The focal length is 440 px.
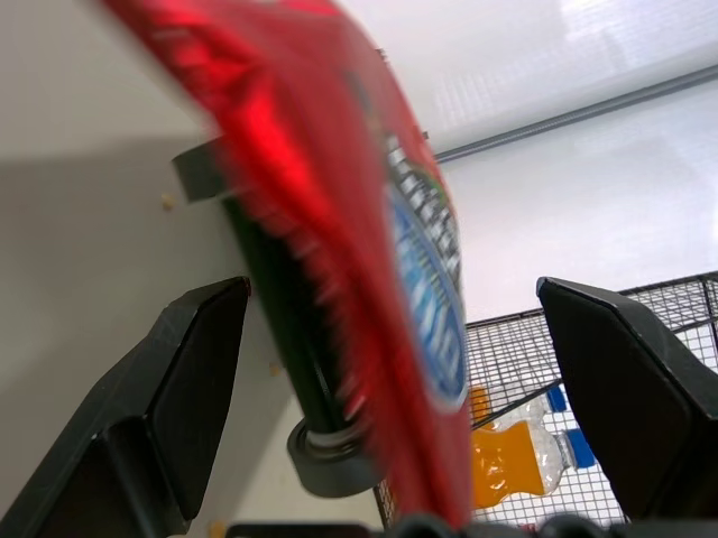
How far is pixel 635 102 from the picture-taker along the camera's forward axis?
759 mm

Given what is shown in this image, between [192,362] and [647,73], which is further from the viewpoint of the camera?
[647,73]

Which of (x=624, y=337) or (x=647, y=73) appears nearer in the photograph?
(x=624, y=337)

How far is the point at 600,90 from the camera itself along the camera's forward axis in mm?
766

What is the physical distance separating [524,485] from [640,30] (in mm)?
757

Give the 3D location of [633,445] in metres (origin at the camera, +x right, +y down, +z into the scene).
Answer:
(0.045, 0.029, 0.071)

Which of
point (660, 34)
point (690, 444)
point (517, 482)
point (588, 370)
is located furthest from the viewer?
point (660, 34)

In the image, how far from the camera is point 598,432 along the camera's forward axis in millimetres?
81

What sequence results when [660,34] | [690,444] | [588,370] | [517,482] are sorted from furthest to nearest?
[660,34] → [517,482] → [588,370] → [690,444]

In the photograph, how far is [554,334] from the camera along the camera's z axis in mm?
101

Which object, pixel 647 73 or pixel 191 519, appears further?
pixel 647 73

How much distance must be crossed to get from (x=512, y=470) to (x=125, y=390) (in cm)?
34.1

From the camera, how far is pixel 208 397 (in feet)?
0.26

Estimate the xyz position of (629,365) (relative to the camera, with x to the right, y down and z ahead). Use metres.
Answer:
(0.045, 0.016, 0.072)

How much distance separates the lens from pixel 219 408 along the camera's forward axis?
0.274 feet

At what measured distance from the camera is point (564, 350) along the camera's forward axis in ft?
0.31

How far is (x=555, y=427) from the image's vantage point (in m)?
0.35

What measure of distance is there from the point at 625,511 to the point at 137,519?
3.05 inches

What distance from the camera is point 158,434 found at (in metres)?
0.06

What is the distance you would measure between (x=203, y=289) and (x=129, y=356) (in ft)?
0.09

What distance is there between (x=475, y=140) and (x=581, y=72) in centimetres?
20.7

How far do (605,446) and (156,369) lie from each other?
0.255 ft

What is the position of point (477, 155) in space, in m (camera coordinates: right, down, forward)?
(0.222, -0.216, 0.825)
